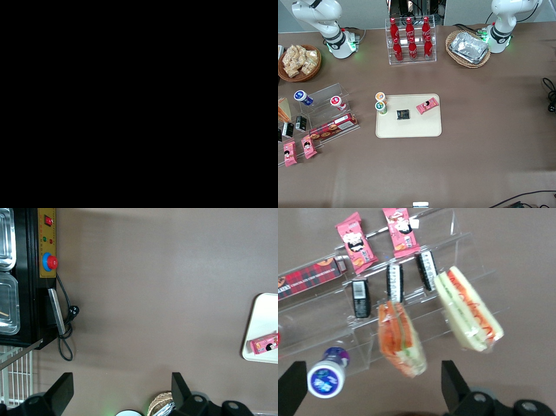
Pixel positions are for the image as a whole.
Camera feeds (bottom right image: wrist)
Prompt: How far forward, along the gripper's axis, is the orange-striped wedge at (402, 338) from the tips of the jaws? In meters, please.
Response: 0.176 meters

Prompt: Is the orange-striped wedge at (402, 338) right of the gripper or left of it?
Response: right

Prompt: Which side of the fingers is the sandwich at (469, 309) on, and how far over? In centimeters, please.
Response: right: 13.0 centimeters

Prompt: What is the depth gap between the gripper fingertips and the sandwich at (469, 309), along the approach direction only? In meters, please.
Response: 0.200 meters

